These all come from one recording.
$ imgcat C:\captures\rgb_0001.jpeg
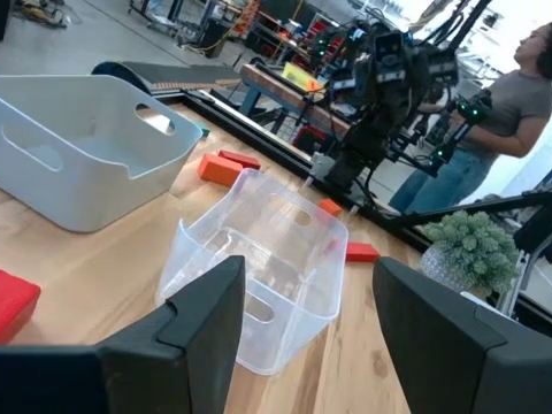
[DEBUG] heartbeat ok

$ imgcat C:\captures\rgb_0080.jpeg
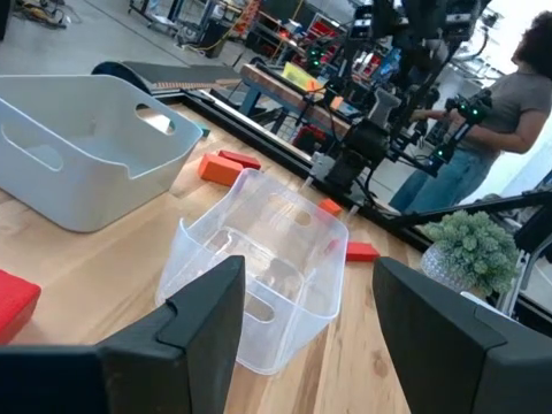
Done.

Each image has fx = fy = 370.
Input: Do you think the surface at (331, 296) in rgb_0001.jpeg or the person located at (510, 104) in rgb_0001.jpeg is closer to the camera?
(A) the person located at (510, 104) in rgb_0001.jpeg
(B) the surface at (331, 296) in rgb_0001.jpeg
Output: B
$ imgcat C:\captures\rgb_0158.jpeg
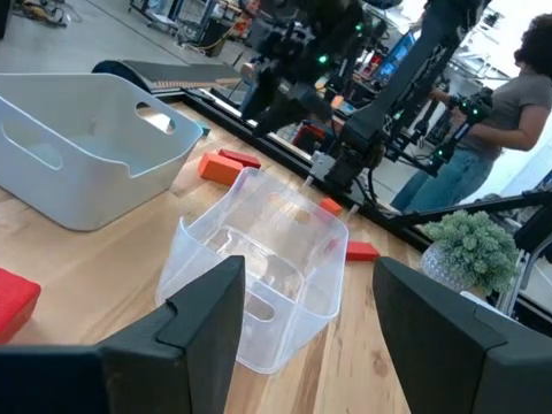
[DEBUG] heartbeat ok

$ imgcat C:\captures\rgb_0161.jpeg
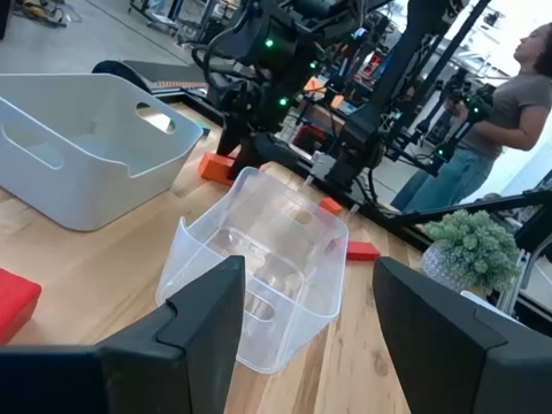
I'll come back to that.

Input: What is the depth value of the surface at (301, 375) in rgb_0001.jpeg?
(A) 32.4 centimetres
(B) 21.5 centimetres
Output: A
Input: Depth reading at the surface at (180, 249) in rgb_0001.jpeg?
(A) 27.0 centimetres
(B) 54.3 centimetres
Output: A
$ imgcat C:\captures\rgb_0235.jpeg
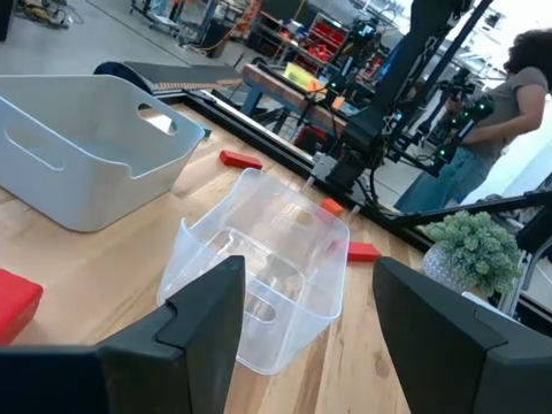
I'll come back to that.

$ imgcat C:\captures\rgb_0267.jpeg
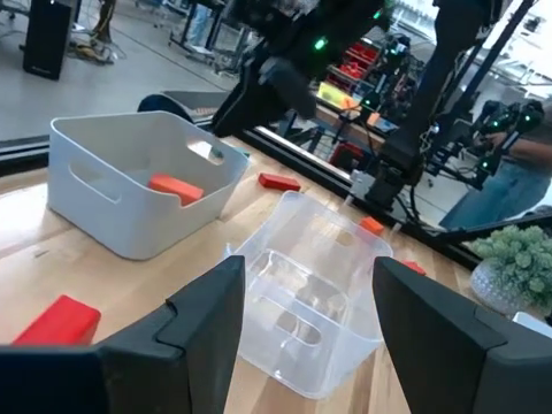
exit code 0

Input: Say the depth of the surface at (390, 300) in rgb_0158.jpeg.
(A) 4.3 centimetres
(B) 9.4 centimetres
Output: B
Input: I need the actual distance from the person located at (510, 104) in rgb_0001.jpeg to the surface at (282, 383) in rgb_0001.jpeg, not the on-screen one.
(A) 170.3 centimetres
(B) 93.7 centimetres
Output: A
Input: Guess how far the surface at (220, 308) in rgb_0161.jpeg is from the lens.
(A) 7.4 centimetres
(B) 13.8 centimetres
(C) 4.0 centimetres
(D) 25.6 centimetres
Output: A
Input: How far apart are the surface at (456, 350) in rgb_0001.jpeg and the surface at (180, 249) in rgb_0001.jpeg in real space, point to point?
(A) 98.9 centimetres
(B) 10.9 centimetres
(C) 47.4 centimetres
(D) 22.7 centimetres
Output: D
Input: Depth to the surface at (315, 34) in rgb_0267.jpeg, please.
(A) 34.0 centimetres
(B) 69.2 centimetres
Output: A
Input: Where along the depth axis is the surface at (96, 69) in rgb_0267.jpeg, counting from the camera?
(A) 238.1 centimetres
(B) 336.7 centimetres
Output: B
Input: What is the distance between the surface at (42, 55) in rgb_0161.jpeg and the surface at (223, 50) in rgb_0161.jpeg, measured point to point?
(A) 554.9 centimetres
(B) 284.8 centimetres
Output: B
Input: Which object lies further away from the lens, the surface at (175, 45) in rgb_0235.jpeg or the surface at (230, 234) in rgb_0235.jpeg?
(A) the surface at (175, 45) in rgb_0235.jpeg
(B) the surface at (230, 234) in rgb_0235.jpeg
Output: A
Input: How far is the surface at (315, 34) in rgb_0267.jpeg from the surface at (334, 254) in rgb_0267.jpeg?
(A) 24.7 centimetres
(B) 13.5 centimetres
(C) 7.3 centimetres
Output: A
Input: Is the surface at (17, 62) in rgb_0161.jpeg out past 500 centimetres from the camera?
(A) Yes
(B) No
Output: B
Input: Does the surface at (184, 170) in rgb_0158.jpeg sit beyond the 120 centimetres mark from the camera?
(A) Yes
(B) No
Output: B
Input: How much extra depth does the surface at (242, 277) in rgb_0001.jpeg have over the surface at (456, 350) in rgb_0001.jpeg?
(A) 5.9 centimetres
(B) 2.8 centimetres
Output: B
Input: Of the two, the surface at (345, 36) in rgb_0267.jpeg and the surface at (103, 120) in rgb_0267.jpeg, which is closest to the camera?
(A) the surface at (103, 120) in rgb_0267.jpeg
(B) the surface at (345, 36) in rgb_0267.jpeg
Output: B
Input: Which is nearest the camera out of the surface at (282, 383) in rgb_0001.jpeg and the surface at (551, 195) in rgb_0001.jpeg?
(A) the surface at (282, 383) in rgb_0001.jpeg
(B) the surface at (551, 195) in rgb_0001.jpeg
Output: A
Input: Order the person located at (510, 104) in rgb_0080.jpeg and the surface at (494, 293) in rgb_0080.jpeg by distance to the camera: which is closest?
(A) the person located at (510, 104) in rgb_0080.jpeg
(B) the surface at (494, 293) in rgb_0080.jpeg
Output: B
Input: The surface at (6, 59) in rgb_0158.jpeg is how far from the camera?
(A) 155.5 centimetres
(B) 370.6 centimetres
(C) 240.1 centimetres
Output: C
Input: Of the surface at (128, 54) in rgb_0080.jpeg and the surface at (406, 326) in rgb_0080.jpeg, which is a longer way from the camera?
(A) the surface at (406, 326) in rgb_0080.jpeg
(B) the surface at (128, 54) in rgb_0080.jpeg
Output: B
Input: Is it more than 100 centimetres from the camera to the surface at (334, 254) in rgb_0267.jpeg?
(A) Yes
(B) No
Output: B
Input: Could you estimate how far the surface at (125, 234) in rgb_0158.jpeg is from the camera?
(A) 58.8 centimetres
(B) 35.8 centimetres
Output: B
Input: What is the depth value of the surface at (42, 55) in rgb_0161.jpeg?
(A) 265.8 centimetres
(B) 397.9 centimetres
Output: A
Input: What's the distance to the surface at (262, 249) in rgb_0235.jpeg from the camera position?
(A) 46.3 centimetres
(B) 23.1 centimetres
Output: A
